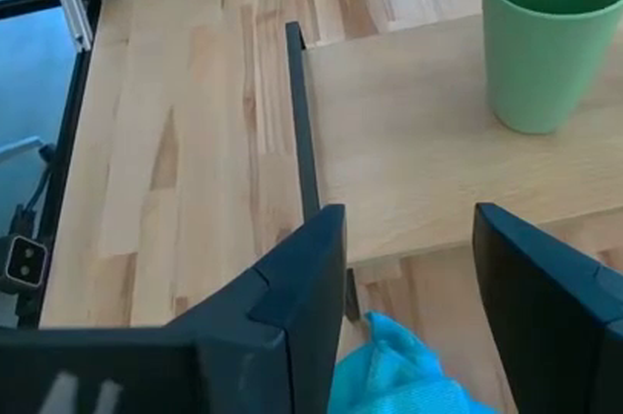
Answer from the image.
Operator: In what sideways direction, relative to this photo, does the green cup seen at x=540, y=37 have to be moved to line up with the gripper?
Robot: left
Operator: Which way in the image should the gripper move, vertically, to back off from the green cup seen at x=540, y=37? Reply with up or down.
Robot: down
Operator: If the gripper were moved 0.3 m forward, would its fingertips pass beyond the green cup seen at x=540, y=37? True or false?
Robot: true
